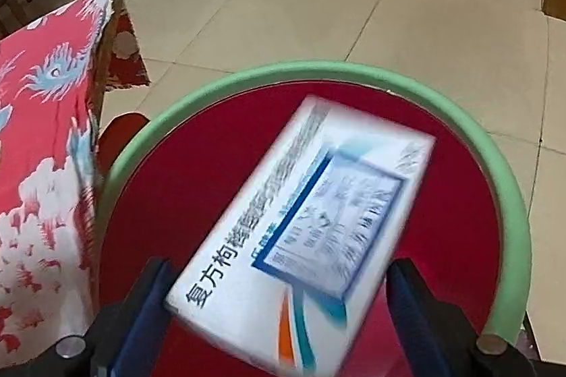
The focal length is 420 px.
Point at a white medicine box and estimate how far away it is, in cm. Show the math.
Pixel: (322, 224)
Edge pixels: (233, 198), (385, 271)
Span in pixels = sqrt((385 - 233)^2 + (271 - 198)^2) = 169 px
True span: about 4.6 cm
Distance = focal length * true span / span in pixels = 420 * 4.6 / 169 = 11.4 cm
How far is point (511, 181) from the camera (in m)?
0.17
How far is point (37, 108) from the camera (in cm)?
28.1
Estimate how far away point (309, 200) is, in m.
0.11
